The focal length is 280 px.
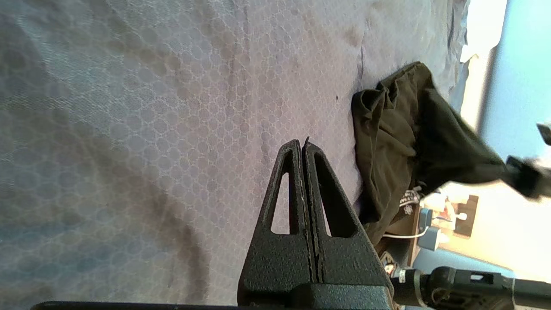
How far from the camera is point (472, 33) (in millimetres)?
904

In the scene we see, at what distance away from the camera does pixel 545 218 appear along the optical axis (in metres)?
1.070

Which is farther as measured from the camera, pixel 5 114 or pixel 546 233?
pixel 546 233

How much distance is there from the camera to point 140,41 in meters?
0.127

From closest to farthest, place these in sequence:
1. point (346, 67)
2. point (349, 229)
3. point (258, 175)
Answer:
point (349, 229), point (258, 175), point (346, 67)

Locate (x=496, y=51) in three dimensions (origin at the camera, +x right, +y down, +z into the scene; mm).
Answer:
(819, -409, 1017)

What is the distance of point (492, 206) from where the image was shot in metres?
1.163

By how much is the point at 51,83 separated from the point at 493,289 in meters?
0.638

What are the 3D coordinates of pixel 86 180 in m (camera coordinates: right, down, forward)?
(-0.084, 0.008, 0.122)

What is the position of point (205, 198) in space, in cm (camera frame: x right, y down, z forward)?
(-4.2, 2.2, 16.7)

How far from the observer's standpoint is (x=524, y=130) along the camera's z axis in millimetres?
1029

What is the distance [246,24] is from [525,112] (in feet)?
4.153

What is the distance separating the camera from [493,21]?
37.14 inches

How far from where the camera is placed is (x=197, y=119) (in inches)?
6.16

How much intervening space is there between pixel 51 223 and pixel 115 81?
0.220ft

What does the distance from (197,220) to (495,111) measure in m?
1.296

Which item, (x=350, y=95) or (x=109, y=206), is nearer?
(x=109, y=206)

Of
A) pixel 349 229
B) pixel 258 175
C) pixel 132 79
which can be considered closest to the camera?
pixel 349 229

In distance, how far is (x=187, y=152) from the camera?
153 mm

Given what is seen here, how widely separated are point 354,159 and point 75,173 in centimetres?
30.5

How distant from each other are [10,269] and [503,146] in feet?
4.587

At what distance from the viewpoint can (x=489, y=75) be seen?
105.0 centimetres

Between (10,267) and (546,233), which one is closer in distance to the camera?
(10,267)
